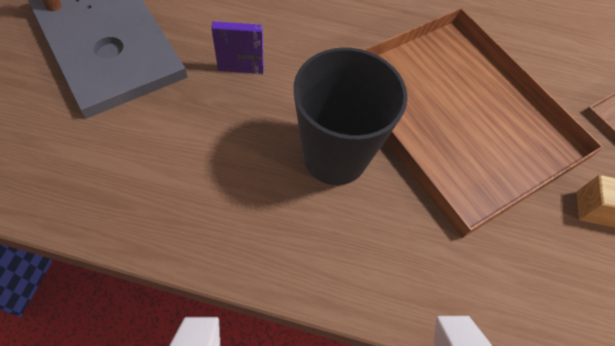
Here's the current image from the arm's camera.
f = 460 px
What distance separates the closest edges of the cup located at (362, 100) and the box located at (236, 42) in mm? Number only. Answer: 79
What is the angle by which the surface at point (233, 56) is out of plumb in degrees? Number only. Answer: 0
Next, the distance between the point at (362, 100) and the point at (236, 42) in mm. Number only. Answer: 131
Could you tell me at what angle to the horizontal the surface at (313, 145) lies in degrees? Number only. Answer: 82
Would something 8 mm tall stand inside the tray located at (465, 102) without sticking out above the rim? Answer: Yes
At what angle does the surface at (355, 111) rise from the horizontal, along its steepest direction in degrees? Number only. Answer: 82
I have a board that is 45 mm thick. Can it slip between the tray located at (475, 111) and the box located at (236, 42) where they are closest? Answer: Yes
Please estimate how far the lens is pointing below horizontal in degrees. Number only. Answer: 61
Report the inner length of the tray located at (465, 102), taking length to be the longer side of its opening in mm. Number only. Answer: 201
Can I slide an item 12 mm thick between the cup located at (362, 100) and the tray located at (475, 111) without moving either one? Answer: Yes
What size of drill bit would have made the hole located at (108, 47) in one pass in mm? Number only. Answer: 28
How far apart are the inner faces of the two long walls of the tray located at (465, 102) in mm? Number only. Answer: 162
